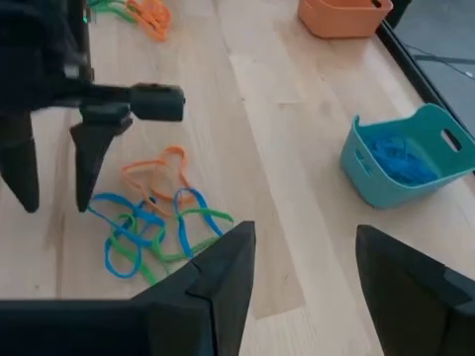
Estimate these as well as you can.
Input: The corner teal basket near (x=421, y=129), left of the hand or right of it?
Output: right
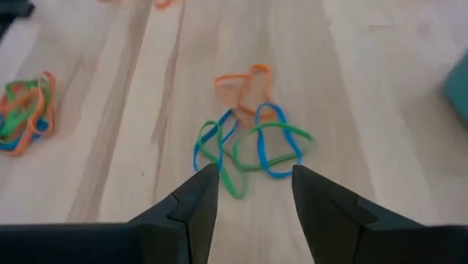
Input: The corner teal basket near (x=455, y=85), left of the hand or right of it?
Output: right
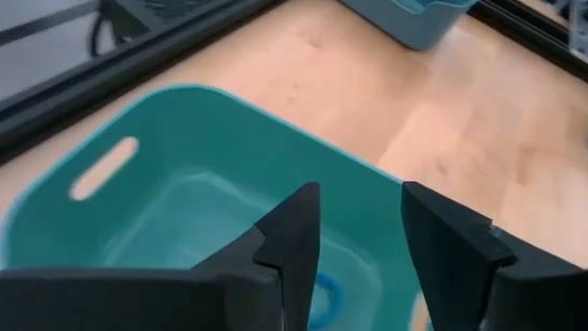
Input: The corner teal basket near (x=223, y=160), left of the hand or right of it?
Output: left
